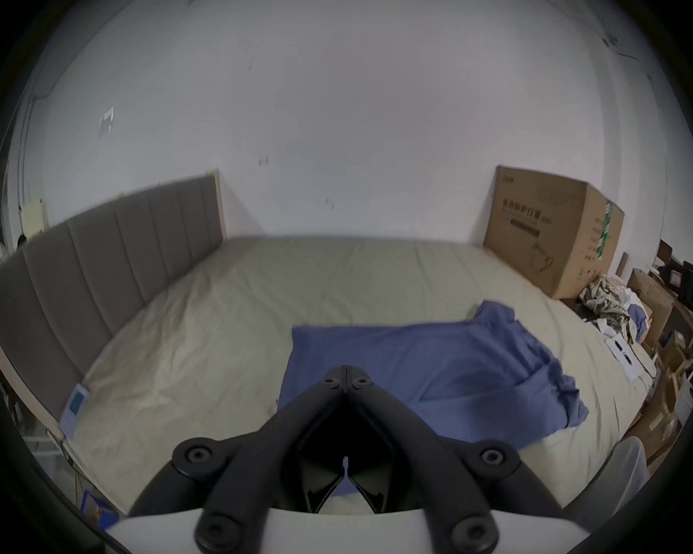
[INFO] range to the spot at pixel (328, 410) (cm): 7.4
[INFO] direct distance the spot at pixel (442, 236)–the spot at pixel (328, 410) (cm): 121.6
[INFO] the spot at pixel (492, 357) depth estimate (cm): 37.8
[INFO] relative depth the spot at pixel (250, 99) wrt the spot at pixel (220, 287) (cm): 13.5
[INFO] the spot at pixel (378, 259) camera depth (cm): 83.8
